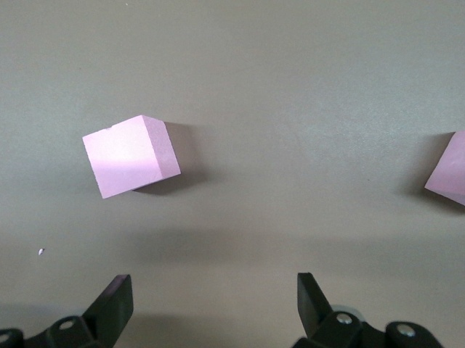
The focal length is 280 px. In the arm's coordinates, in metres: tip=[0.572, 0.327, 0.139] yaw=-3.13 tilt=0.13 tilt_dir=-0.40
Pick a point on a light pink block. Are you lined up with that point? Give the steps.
Light pink block: pixel (446, 181)
Going straight down, the gripper lands at: (238, 222)
Error right in the picture: about 0.193 m
Error up in the picture: about 0.046 m
Picture right, in the arm's axes = (cos(yaw), sin(yaw)) = (cos(-3.13), sin(-3.13)) = (-1.000, -0.012)
Picture up, in the arm's axes = (-sin(yaw), cos(yaw)) = (0.012, -1.000)
Move = error right * picture right + error up * picture up = 0.193 * (-1.000, -0.012) + 0.046 * (0.012, -1.000) = (-0.192, -0.048) m
Target = tip + move = (0.572, 0.327) + (-0.192, -0.048) = (0.380, 0.279) m
Distance to move = sqrt((-0.192)^2 + (-0.048)^2) = 0.198 m
Lined up (within 0.02 m)? 0.198 >= 0.02, so no
